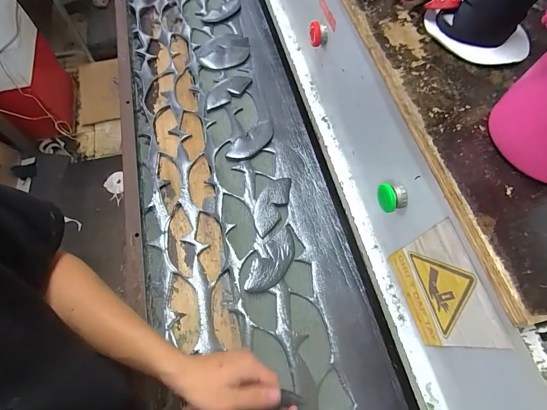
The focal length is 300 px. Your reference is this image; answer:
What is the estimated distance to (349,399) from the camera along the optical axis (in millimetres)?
481

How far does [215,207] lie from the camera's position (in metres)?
0.626

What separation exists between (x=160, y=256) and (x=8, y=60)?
180.5cm

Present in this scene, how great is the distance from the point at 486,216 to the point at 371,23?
280mm

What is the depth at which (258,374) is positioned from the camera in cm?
37.2

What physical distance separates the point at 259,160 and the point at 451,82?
1.334 ft

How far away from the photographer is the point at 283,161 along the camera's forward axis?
0.673m

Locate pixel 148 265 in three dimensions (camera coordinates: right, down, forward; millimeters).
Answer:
(-235, 113, 568)

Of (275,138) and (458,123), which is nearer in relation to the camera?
(458,123)

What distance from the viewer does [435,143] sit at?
12.30 inches

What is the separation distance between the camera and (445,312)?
35.4 cm

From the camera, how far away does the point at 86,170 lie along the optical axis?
1904mm

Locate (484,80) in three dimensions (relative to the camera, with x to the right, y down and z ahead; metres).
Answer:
(0.254, -0.150, 0.363)

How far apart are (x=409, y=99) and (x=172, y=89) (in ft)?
2.106

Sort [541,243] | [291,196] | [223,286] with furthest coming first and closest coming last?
[291,196]
[223,286]
[541,243]

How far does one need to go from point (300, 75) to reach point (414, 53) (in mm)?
329

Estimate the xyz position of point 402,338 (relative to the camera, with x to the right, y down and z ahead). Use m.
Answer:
(0.186, 0.193, 0.437)

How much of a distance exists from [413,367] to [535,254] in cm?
24.4

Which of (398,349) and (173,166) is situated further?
(173,166)

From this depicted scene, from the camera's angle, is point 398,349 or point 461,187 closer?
point 461,187

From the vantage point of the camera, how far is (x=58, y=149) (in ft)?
6.480

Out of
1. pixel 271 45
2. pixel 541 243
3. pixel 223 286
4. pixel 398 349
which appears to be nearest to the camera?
pixel 541 243

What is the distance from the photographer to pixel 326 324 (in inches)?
20.91
